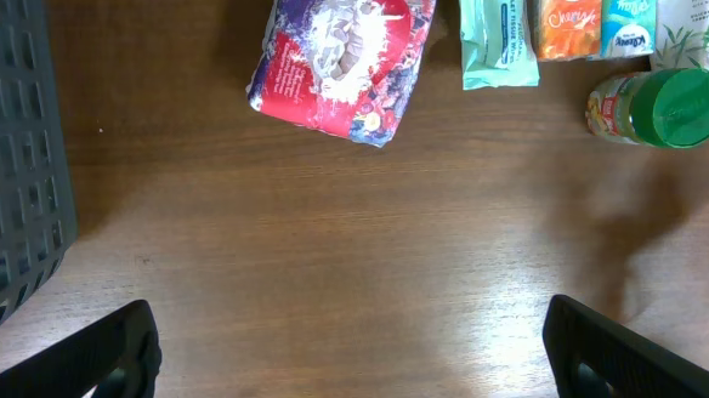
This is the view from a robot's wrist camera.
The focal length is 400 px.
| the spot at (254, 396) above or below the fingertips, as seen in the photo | below |
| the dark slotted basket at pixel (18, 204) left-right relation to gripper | left |
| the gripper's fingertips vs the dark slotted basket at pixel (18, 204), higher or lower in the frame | lower |
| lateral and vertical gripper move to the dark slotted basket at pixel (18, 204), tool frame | left by 23.9 cm, down by 6.6 cm |
